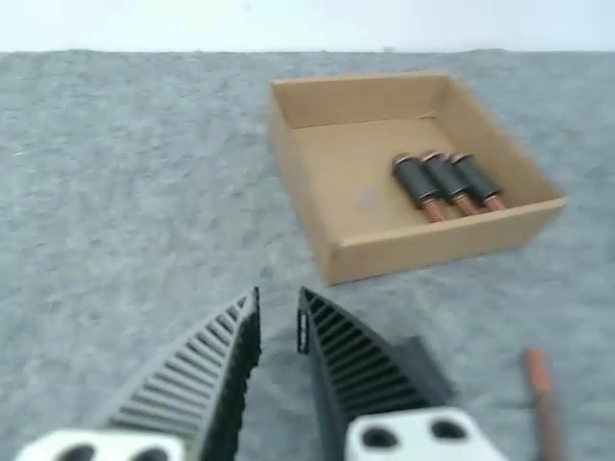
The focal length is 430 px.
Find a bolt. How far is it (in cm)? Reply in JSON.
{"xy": [540, 384], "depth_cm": 19.7}
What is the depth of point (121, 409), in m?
0.081
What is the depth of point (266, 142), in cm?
28.5
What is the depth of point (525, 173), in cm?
25.4
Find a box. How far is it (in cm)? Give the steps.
Position in the image: (352, 183)
Opposite edges: (287, 186), (514, 141)
Apparent size = √((514 − 287)² + (186 − 141)²) = 231 px
True size ≈ 14.0 cm
Distance = focal length × true size ÷ apparent size = 430 × 14.0 ÷ 231 = 26.1 cm
